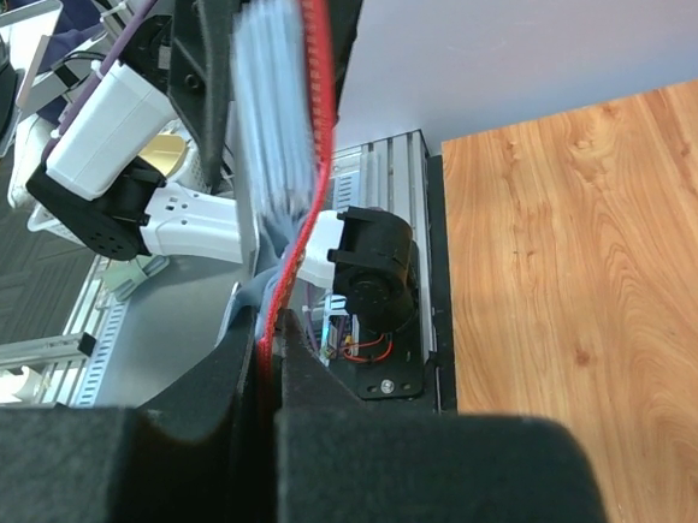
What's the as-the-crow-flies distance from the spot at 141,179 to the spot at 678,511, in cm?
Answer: 52.2 centimeters.
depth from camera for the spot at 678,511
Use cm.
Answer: 41.0 centimeters.
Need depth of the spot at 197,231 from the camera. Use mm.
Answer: 478 millimeters.
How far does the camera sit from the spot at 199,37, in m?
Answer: 0.204 meters.
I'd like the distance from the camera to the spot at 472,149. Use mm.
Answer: 710 millimeters.
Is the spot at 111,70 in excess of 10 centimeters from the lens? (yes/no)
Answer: Yes.
